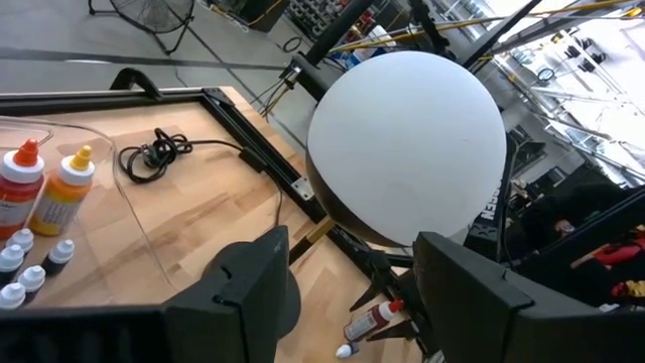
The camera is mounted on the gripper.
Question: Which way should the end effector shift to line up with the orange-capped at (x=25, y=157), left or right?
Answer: left

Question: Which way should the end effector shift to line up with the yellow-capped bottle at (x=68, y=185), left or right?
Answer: left

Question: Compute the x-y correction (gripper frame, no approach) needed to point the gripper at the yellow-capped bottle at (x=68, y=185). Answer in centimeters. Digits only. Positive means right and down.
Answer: (-25.7, 5.0)

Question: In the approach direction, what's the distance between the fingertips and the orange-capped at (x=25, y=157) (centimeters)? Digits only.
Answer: 16.9

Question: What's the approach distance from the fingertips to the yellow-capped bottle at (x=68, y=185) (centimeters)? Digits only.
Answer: 19.2

